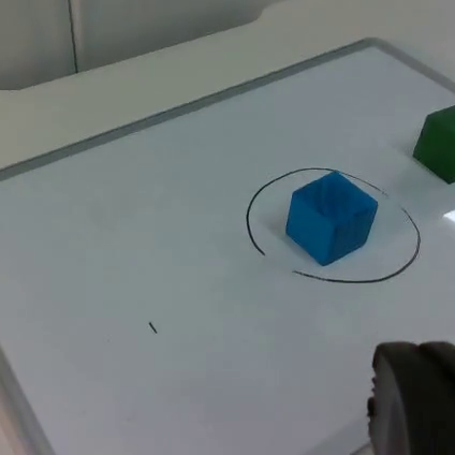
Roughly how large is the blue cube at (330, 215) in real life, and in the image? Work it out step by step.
True size ≈ 6.7 cm
Endpoints: (302, 247), (357, 186)
Size in the image = √((357 - 302)² + (247 - 186)²) = 82 px
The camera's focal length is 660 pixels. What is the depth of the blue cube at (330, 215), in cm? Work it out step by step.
Distance from the camera = focal length · true size / size in the image = 660 · 6.7 / 82 = 53.9 cm
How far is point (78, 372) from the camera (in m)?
0.476
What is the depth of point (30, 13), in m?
0.744
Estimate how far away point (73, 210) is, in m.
0.601
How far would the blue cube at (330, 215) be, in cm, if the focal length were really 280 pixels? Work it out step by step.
Distance from the camera = focal length · true size / size in the image = 280 · 6.7 / 82 = 22.9 cm
